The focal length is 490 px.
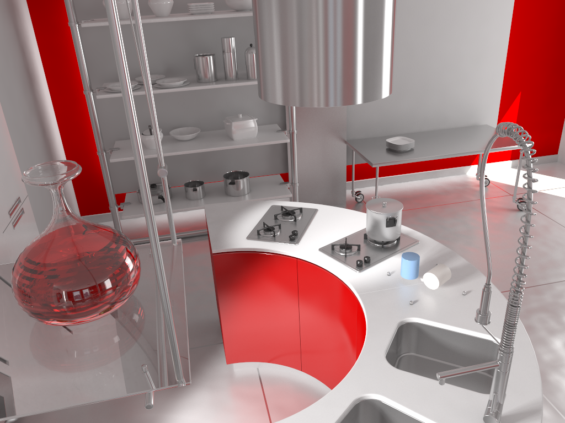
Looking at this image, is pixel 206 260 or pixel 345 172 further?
pixel 345 172

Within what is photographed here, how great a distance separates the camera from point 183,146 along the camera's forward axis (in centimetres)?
413

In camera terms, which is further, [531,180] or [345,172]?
[345,172]

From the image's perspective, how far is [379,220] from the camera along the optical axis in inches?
96.5

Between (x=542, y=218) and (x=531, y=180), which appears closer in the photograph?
(x=531, y=180)

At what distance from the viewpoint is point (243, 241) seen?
2651 mm

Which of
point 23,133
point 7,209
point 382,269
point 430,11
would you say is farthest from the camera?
point 430,11

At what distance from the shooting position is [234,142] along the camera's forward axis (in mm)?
4158

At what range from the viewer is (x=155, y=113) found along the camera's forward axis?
97 cm

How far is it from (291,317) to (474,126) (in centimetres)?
340

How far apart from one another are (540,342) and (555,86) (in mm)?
3594

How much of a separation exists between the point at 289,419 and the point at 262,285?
45.3 inches

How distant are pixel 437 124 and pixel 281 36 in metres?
3.43

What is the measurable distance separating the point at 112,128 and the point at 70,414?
8.22 ft

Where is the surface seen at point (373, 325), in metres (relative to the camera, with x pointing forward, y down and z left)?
(1.96, 0.46, -0.37)

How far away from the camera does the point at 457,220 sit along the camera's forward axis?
466 cm

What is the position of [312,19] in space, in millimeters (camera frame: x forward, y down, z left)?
(1944, -764, -117)

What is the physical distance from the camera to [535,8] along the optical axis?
5.08 m

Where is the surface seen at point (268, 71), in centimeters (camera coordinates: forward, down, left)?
(215, -61, 6)

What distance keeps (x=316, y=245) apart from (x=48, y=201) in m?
2.48

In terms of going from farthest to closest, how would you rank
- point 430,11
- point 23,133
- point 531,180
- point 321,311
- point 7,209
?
point 430,11, point 23,133, point 7,209, point 321,311, point 531,180

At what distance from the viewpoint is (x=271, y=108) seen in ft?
15.1

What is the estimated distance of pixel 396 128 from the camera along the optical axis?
497 centimetres
